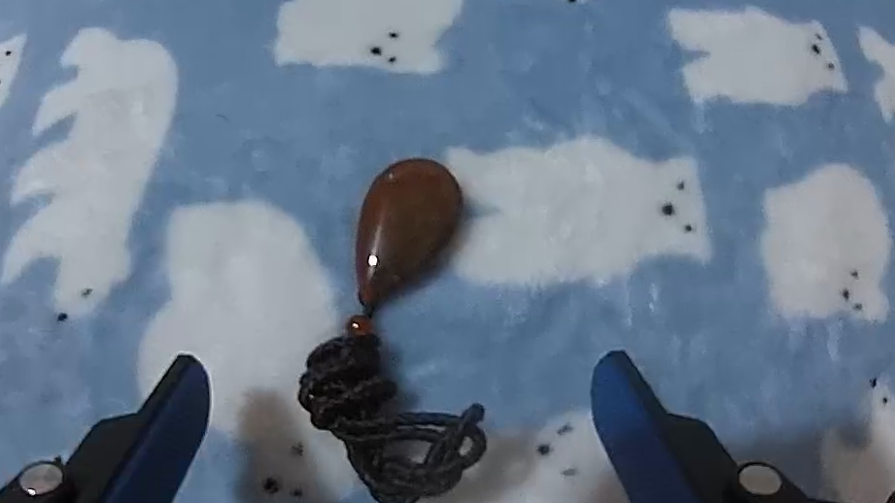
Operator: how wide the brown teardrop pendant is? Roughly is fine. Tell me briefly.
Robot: 23mm or so.
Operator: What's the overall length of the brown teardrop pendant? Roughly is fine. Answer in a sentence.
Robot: It measures roughly 43mm.
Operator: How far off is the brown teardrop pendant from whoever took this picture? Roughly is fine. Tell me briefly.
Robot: Approximately 146mm.
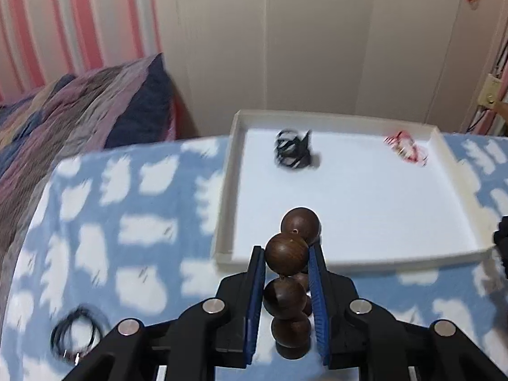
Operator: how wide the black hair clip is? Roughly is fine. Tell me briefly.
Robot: 46mm or so.
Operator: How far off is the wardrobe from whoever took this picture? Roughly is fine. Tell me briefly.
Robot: Approximately 883mm.
